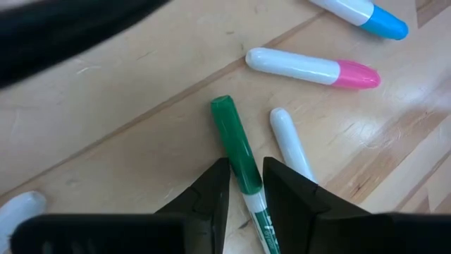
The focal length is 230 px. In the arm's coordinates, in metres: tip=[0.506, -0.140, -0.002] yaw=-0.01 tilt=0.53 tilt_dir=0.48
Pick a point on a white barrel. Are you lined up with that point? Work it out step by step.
White barrel: pixel (289, 144)
Spot straight below the gripper: (248, 169)
Gap right in the picture ≈ 0.021 m
Gap up in the picture ≈ 0.011 m
Picture right, in the arm's axes = (cos(yaw), sin(yaw)) = (cos(-0.01), sin(-0.01)) = (1.000, -0.010)
Picture up, in the arm's axes = (-sin(yaw), cos(yaw)) = (0.010, 1.000)
Move = gap right · picture right + gap up · picture up = 0.021 · (1.000, -0.010) + 0.011 · (0.010, 1.000) = (0.021, 0.011) m
Goal = tip + move = (0.506, -0.140) + (0.021, 0.011) = (0.527, -0.129) m
Length of the move = √(0.021² + 0.011²) = 0.024 m
Lined up (within 0.02 m)? 0.024 ≥ 0.02, so no
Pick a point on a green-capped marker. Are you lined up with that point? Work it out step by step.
Green-capped marker: pixel (236, 141)
Spot straight below the gripper: (248, 169)
Gap right in the picture ≈ -0.009 m
Gap up in the picture ≈ 0.015 m
Picture right, in the arm's axes = (cos(yaw), sin(yaw)) = (cos(-0.01), sin(-0.01)) = (1.000, -0.010)
Picture up, in the arm's axes = (-sin(yaw), cos(yaw)) = (0.010, 1.000)
Move = gap right · picture right + gap up · picture up = -0.009 · (1.000, -0.010) + 0.015 · (0.010, 1.000) = (-0.009, 0.015) m
Goal = tip + move = (0.506, -0.140) + (-0.009, 0.015) = (0.497, -0.125) m
Length of the move = √((-0.009)² + 0.015²) = 0.017 m
Lined up (within 0.02 m)? 0.017 < 0.02, so yes
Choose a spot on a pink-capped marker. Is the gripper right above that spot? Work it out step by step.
Pink-capped marker: pixel (314, 68)
Spot straight below the gripper: (248, 169)
Gap right in the picture ≈ 0.034 m
Gap up in the picture ≈ 0.048 m
Picture right, in the arm's axes = (cos(yaw), sin(yaw)) = (cos(-0.01), sin(-0.01)) = (1.000, -0.010)
Picture up, in the arm's axes = (-sin(yaw), cos(yaw)) = (0.010, 1.000)
Move = gap right · picture right + gap up · picture up = 0.034 · (1.000, -0.010) + 0.048 · (0.010, 1.000) = (0.034, 0.048) m
Goal = tip + move = (0.506, -0.140) + (0.034, 0.048) = (0.540, -0.092) m
Length of the move = √(0.034² + 0.048²) = 0.059 m
Lined up (within 0.02 m)? 0.059 ≥ 0.02, so no
